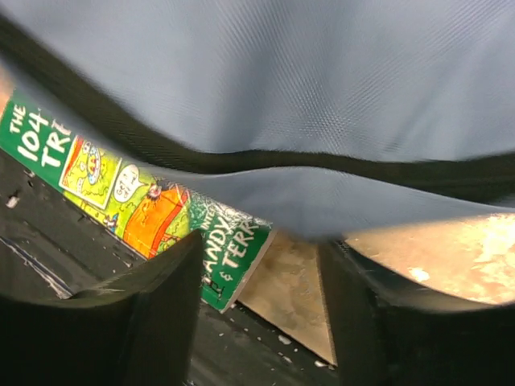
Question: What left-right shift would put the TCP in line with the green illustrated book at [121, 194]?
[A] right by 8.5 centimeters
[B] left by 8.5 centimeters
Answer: [B] left by 8.5 centimeters

